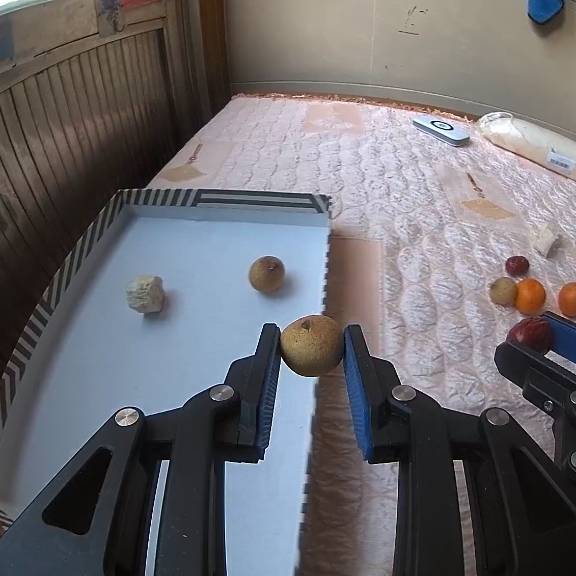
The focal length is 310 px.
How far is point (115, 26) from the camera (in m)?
0.309
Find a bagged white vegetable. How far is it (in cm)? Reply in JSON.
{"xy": [538, 144], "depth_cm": 40.3}
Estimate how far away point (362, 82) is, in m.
0.707
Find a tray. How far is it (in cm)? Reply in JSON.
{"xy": [85, 358], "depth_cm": 18.7}
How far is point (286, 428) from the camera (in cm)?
16.8
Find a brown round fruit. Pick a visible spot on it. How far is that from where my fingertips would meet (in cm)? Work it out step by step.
Where the fingertips would meet: pixel (308, 342), depth ~ 13.1 cm
Brown round fruit: pixel (312, 342), depth ~ 10.5 cm
Ahead = object depth - fingertip depth = 10.5 - 13.1 = -2.6 cm
Right of the fingertips ~ 0.1 cm
Down from the fingertips ~ -0.7 cm
Straight-line distance = sqrt(ahead**2 + right**2 + down**2) = sqrt((-2.6)**2 + 0.1**2 + (-0.7)**2) = 2.7 cm
